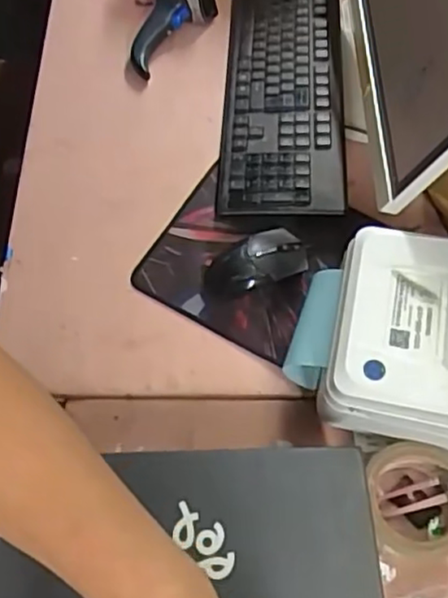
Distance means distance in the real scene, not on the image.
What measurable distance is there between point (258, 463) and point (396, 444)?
141 millimetres

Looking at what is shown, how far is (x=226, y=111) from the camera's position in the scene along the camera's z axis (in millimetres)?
821

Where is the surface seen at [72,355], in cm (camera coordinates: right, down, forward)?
(-15.9, 5.8, 68.3)

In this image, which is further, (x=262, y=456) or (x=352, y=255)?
(x=352, y=255)

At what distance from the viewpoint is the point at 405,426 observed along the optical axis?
0.58 m

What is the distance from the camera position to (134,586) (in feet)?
1.05

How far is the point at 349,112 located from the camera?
0.80 metres

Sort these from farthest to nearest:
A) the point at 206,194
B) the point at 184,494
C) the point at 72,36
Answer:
the point at 72,36, the point at 206,194, the point at 184,494

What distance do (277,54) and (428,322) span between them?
448mm

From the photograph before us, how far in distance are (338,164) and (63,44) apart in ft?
1.39

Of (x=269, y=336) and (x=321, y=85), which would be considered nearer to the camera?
(x=269, y=336)

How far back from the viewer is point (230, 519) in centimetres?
53.0

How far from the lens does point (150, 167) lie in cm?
79.5

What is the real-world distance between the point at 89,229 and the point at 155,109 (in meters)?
0.21

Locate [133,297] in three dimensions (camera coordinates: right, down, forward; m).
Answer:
(-0.098, -0.002, 0.706)

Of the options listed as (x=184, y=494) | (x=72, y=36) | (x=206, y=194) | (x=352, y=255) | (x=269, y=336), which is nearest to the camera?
(x=184, y=494)

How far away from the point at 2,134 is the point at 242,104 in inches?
24.66

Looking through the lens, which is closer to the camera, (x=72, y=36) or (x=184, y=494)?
(x=184, y=494)

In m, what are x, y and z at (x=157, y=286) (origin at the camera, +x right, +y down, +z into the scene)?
(-0.074, -0.015, 0.713)

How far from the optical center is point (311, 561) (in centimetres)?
51.8

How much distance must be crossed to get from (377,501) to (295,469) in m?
0.11

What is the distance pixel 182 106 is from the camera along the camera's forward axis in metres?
0.84

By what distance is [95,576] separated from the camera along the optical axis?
13.07 inches
